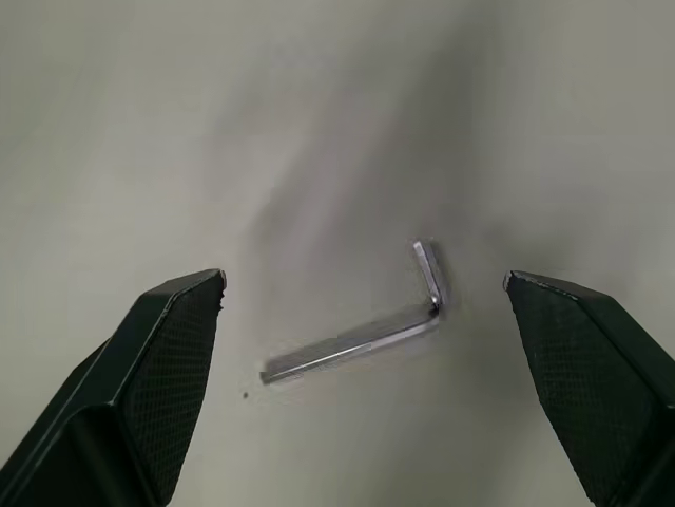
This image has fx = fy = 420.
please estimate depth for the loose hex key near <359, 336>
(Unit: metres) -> Approximately 0.140 m.
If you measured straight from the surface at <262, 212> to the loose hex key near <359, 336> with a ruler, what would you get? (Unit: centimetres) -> Approximately 5.7 cm.
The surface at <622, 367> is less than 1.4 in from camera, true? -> No.
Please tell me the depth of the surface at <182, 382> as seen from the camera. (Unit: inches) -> Approximately 2.9 in.
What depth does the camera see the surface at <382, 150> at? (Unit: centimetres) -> Approximately 14.6 cm.
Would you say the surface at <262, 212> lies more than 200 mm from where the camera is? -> No.
